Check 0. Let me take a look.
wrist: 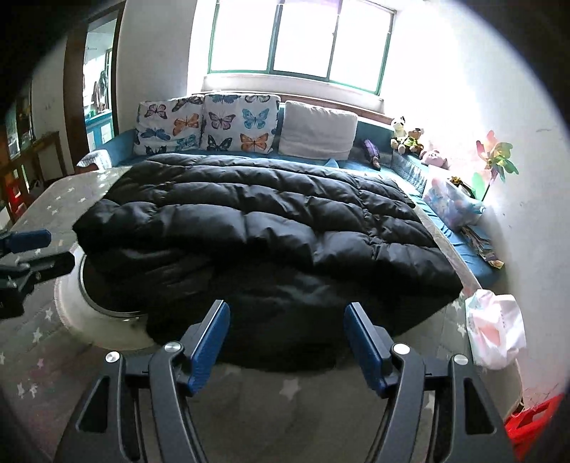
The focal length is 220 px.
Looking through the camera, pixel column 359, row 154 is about 1.90 meters away.
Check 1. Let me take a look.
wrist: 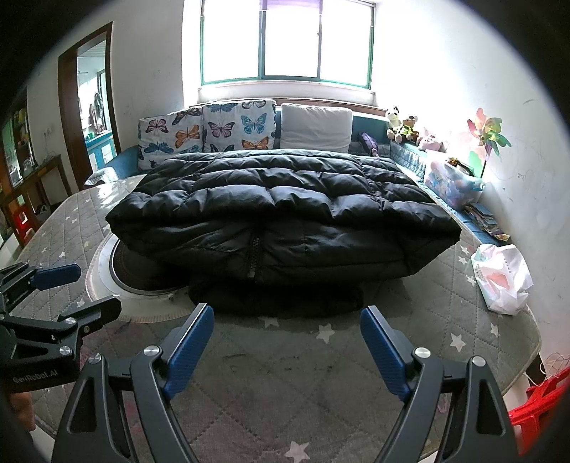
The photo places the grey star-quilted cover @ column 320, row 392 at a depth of 0.16 meters.
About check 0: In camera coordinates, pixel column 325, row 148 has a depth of 1.75 meters.
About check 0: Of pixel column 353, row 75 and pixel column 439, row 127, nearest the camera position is pixel column 439, row 127.
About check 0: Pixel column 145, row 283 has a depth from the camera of 0.18 meters.
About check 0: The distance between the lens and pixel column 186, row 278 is 0.18 meters.
